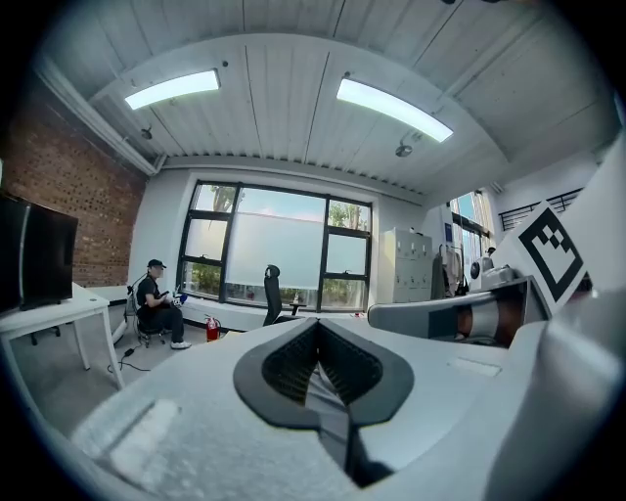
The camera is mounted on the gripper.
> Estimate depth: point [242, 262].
~2.32 m
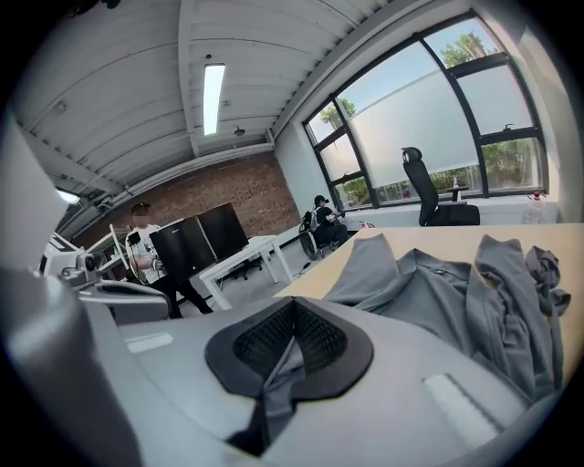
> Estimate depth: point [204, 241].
~1.07 m
